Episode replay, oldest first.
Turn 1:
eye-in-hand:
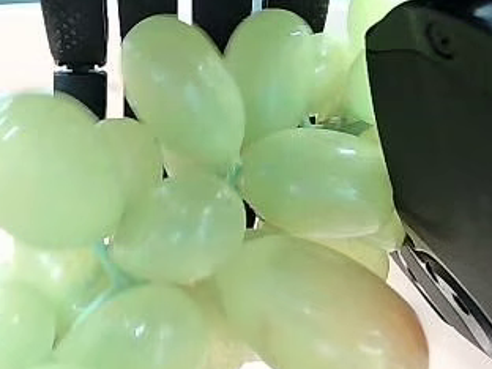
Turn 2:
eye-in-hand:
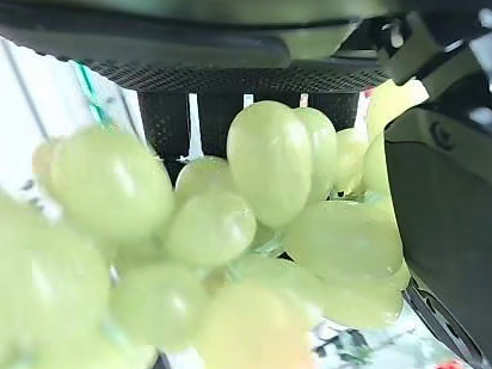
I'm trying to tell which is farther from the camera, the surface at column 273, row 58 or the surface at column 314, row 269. The surface at column 314, row 269
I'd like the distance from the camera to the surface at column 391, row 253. About 80 mm
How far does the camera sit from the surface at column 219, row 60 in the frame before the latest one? About 87 mm
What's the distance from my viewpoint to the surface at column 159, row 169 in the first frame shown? About 87 mm
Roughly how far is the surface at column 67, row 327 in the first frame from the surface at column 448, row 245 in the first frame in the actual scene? About 68 mm
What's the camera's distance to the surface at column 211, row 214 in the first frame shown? About 83 mm
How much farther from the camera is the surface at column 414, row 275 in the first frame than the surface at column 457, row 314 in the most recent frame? 27 mm
